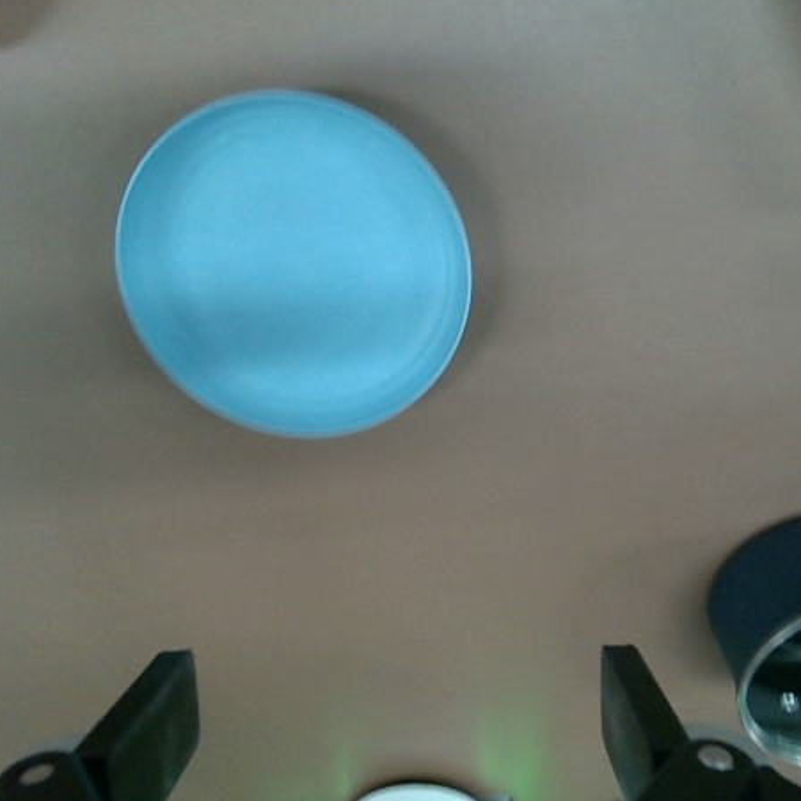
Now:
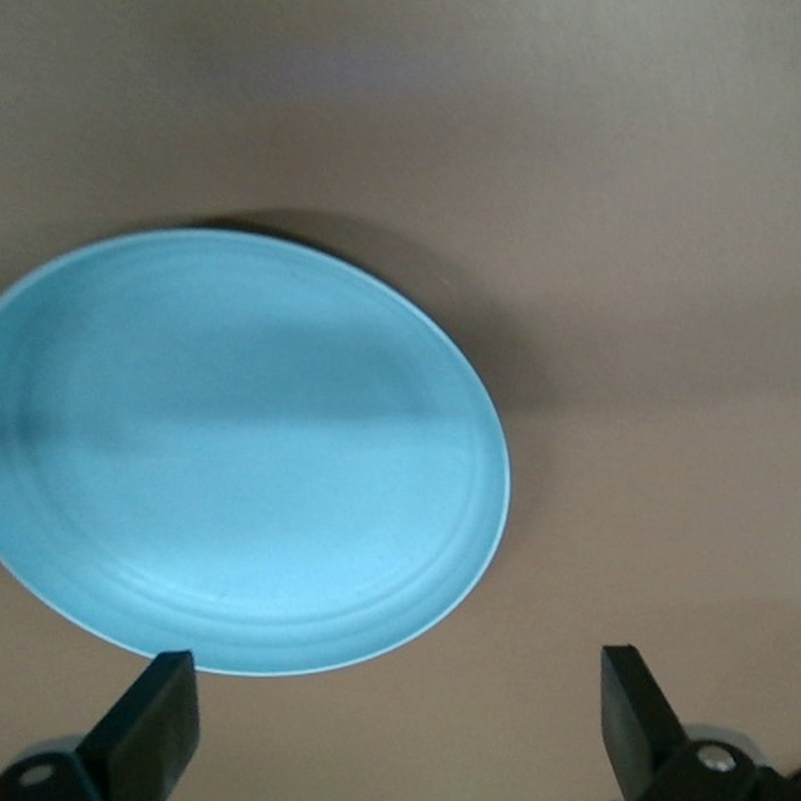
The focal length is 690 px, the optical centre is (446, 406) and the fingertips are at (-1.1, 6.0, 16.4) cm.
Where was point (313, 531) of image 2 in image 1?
[345, 335]
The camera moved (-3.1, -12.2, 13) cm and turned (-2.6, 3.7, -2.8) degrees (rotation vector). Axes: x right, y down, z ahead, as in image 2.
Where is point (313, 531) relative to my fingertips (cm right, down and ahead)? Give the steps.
In image 1: (345, 335)
Lens distortion: small
With the camera's turn undone = (345, 335) rotated by (2.6, -3.7, 2.8) degrees = (303, 296)
Parallax in y = 296 − 531 = -235 px
Pixels from centre = 296 − 406 = -110 px
Depth = (focal length × move down − pixels from centre × move ahead) / parallax = (690 × (-12.2) − (-110) × 13) / (-235) = (-8418 − (-1430)) / (-235) = -6988 / (-235) = 29.7 cm
Right of the camera = (x − centre x) × depth / focal length = (313 − 446) × 29.7 / 690 = -5.7 cm
Down from the camera = (y − centre y) × depth / focal length = (531 − 406) × 29.7 / 690 = 5.4 cm
Offset = (right, down, depth) − fingertips = (-5.7, 5.4, 29.7) − (-1.1, 6.0, 16.4) = (-4.6, -0.6, 13.3) cm
If I closed now, would that point be between the fingertips? no
